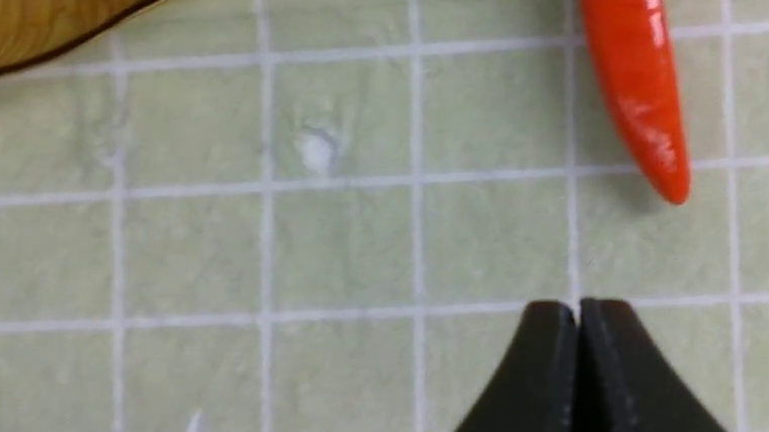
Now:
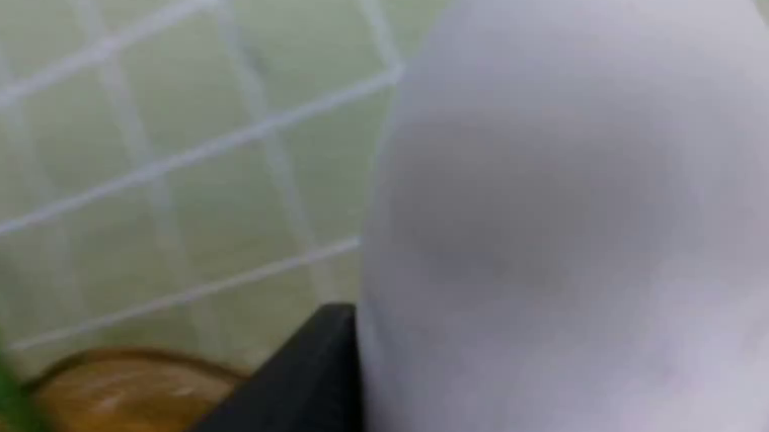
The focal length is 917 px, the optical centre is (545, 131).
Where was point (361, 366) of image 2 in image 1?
on the gripper
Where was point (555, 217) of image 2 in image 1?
out of view
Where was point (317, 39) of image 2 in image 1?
out of view
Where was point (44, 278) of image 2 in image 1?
out of view
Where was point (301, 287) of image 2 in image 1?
out of view
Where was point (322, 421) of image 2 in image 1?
on the gripper
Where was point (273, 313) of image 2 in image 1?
out of view
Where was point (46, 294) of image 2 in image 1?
out of view
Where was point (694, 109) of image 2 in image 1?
out of view
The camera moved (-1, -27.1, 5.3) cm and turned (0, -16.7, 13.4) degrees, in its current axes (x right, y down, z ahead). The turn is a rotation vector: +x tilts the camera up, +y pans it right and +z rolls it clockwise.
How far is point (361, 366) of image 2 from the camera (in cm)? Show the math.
Match in image 1: it moves with the camera, so can't triangulate
Depth ≈ 10.9 cm
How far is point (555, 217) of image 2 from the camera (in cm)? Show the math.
Match in image 1: out of view, so can't triangulate
Depth ≈ 9.9 cm
